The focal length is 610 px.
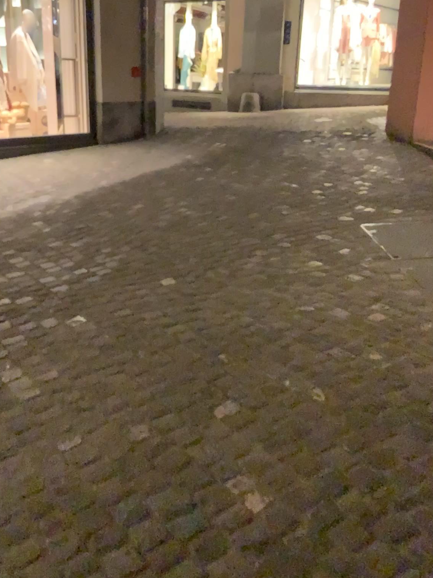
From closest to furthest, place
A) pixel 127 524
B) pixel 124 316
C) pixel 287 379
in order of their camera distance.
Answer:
pixel 127 524 < pixel 287 379 < pixel 124 316

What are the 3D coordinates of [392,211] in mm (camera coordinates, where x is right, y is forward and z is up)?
(1306, 4502, 577)

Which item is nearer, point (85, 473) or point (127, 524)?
point (127, 524)

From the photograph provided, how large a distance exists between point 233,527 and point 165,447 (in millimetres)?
427

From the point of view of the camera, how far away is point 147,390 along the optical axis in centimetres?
239

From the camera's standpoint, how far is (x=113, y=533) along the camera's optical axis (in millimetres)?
1711

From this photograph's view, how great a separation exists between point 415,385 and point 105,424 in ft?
3.86

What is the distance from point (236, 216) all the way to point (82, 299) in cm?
170

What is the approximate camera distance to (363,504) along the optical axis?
5.82 ft

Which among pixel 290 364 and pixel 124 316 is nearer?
pixel 290 364

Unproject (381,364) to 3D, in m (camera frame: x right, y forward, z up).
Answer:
(0.67, 2.50, -0.31)

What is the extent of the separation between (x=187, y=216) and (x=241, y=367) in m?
2.34

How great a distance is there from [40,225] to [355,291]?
2.62 meters

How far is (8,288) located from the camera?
3.48 meters

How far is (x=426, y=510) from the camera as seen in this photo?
1.75m

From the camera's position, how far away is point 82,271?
3.67 meters

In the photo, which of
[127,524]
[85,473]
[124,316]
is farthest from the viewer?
[124,316]

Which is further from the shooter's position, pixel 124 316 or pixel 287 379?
pixel 124 316

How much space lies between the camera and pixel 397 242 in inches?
153

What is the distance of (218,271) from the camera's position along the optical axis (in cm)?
356

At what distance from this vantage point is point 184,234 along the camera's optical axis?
4271mm

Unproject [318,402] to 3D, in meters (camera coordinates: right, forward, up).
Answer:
(0.38, 2.27, -0.41)

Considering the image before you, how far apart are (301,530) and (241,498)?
0.20 metres
